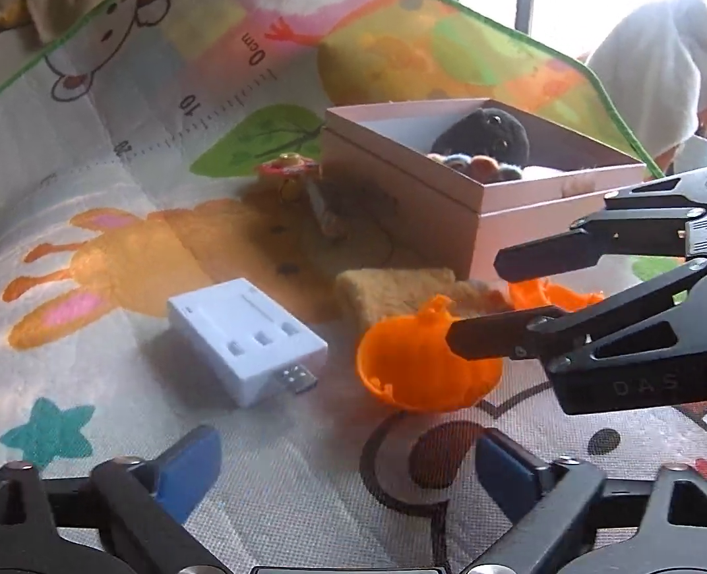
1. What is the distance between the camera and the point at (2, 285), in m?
Somewhere near 0.274 m.
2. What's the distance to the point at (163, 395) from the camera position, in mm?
It's 208 mm away.
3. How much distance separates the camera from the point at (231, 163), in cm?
Roughly 49.6 cm from the viewpoint.
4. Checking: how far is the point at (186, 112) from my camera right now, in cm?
That's 55.6 cm.
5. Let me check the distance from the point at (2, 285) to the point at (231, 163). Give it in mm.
The distance is about 278 mm.
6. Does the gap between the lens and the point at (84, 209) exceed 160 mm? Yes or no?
Yes.
